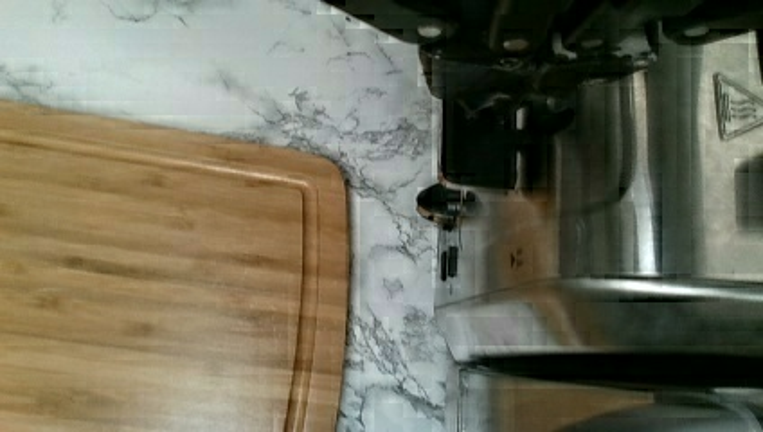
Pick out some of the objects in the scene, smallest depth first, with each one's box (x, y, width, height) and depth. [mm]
stainless steel toaster: [435, 36, 328, 326], 167 mm
wooden cutting board: [0, 103, 347, 329], 297 mm

